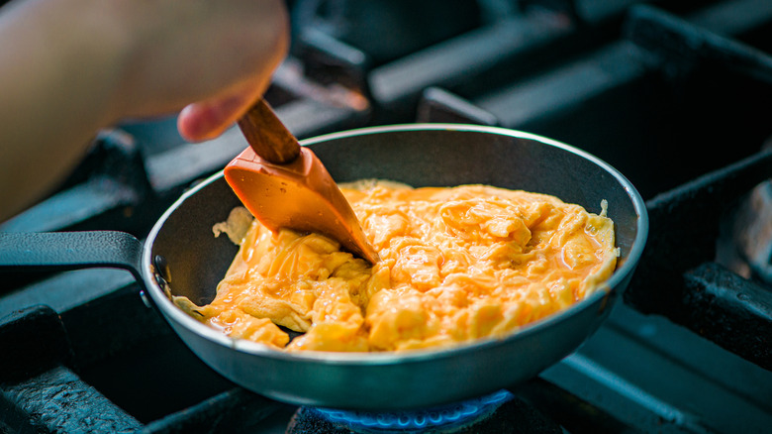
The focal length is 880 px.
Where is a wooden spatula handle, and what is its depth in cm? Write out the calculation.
Position in the image: (268, 135)
Endpoints: (248, 111), (290, 162)
Size in pixels = sqrt((290 - 248)^2 + (162 - 111)^2) = 66 px
Real size: about 2.7 cm
Depth = focal length * real size / size in pixels = 880 * 2.7 / 66 = 36.0 cm
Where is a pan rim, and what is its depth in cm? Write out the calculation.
Position in the image: (415, 353)
Endpoints: (161, 309), (644, 234)
Size in pixels = sqrt((644 - 161)^2 + (309 - 234)^2) = 489 px
Real size: about 17.0 cm
Depth = focal length * real size / size in pixels = 880 * 17.0 / 489 = 30.6 cm
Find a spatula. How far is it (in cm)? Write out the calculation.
Position in the image: (290, 184)
Endpoints: (239, 121), (371, 262)
Size in pixels = sqrt((371 - 239)^2 + (262 - 121)^2) = 193 px
Real size: about 8.2 cm
Depth = focal length * real size / size in pixels = 880 * 8.2 / 193 = 37.4 cm
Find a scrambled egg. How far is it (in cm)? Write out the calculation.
Position in the image: (415, 273)
Endpoints: (177, 303), (611, 244)
Size in pixels = sqrt((611 - 177)^2 + (303 - 244)^2) = 438 px
Real size: about 19.0 cm
Depth = focal length * real size / size in pixels = 880 * 19.0 / 438 = 38.2 cm
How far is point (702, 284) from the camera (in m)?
0.411
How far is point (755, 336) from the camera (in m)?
0.392
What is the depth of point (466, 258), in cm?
38.9
